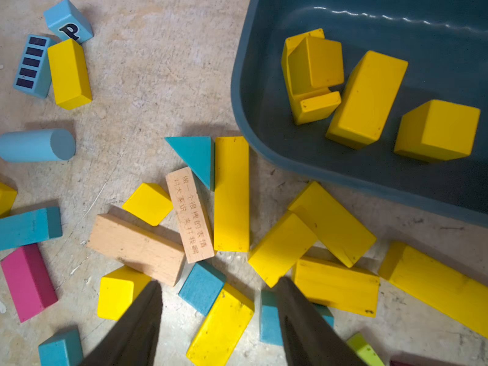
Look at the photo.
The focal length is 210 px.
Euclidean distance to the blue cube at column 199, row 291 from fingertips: 8 cm.
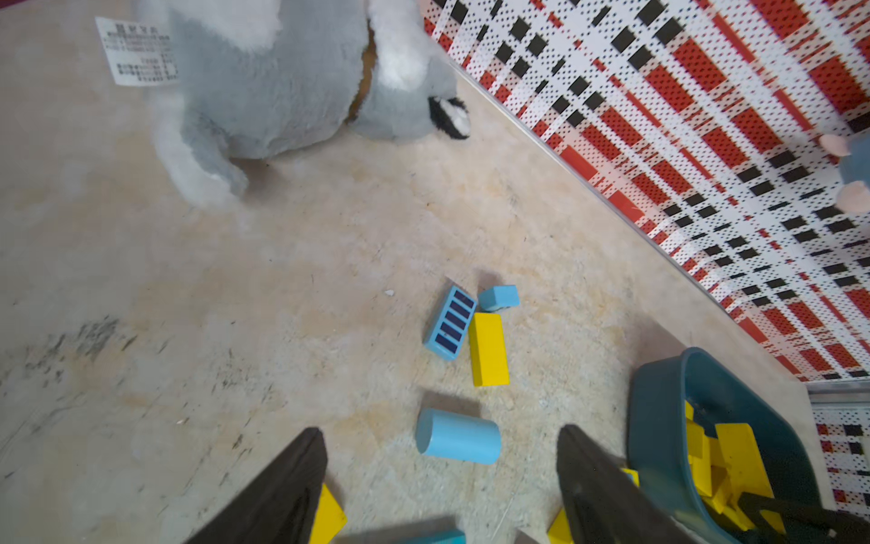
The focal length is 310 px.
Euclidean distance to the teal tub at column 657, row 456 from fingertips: 31 cm.
